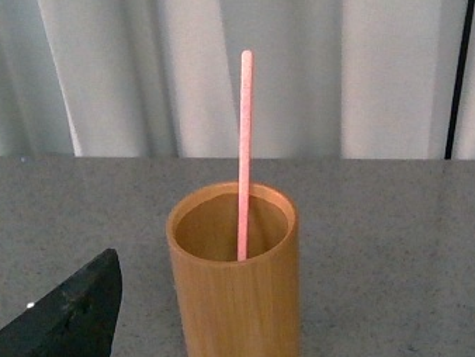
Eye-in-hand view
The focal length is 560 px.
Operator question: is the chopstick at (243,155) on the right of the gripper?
no

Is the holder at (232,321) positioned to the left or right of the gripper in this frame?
left

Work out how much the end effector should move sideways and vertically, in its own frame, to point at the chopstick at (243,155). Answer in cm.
4.2 centimeters to the left and 12.4 centimeters down

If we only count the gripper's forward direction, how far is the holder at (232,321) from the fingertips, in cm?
about 15.9 centimeters

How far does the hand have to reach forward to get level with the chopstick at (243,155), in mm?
about 240 millimeters

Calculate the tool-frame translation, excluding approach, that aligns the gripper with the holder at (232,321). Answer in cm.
4.6 centimeters to the left and 19.1 centimeters down

